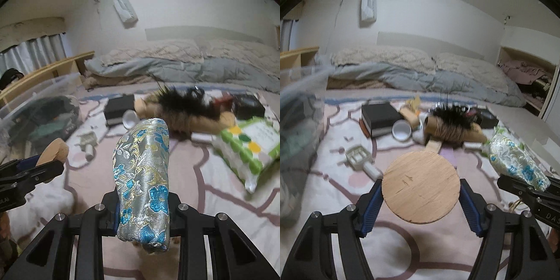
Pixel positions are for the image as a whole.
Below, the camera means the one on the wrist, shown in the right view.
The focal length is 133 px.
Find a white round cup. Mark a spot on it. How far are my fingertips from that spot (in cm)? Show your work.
Where the fingertips would meet: pixel (419, 181), depth ≈ 13.1 cm
White round cup: pixel (401, 130), depth ≈ 34.4 cm
Forward = object depth − fingertip depth = 34.4 − 13.1 = 21.3 cm
Right of the fingertips ≈ -4.6 cm
Down from the fingertips ≈ -7.9 cm
Straight-line distance = √(forward² + right² + down²) = √(21.3² + (-4.6)² + (-7.9)²) = 23.2 cm
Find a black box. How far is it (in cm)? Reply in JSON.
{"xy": [380, 117], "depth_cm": 32.8}
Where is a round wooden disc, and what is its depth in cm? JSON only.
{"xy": [420, 188], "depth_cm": 10.2}
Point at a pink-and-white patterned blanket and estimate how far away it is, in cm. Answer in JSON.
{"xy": [339, 194], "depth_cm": 20.0}
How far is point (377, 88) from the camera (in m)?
0.703
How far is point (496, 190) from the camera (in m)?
0.256
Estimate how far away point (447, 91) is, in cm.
80.0
